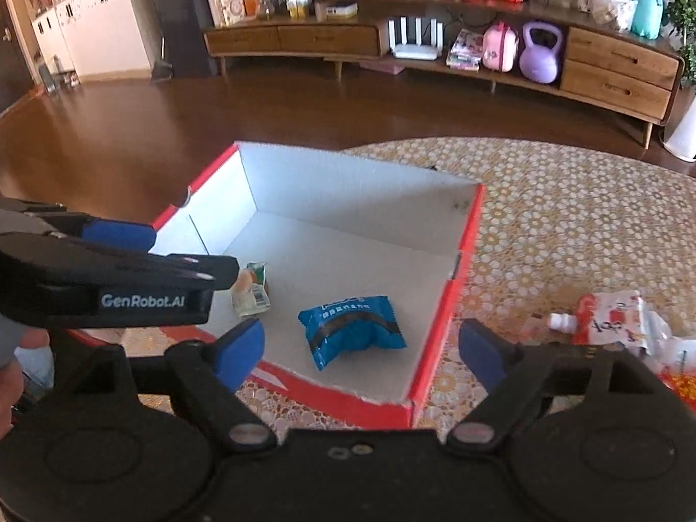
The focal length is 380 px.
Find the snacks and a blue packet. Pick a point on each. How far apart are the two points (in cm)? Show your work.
Snacks: pixel (643, 337), depth ≈ 26.9 cm
Blue packet: pixel (351, 330), depth ≈ 31.3 cm
Difference across the image ≈ 26.5 cm
Depth difference = 31.3 − 26.9 = 4.4 cm
Distance = √(difference across the image² + depth difference²) = √(26.5² + 4.4²) = 26.9 cm
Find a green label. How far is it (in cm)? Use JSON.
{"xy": [252, 291], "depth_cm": 35.2}
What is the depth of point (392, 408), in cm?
20.8
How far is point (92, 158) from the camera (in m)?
1.743
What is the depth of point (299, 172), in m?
0.408
